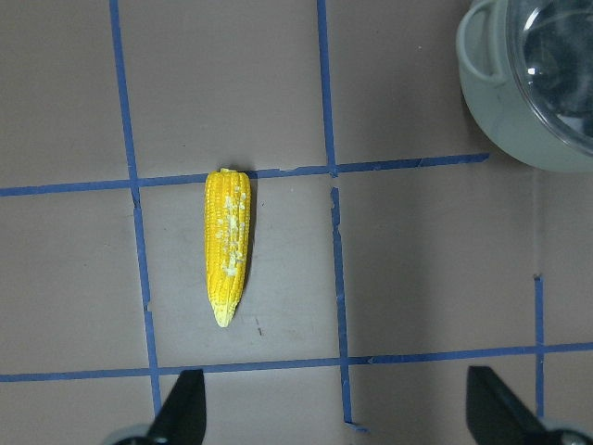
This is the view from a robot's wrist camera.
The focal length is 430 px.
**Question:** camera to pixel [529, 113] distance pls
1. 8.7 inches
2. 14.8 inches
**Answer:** 2

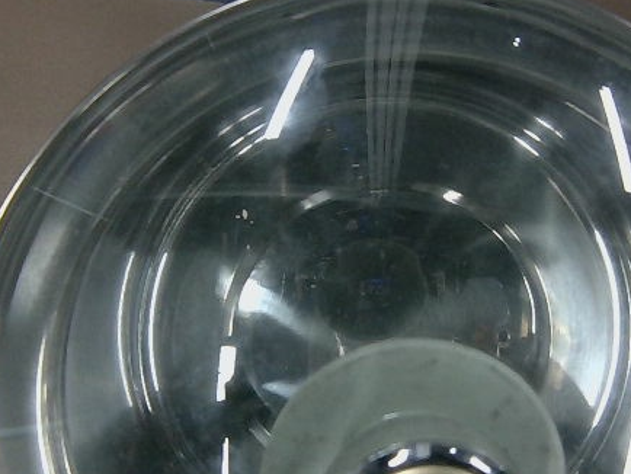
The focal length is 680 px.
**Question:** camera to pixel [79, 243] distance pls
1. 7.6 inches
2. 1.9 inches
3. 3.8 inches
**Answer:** 1

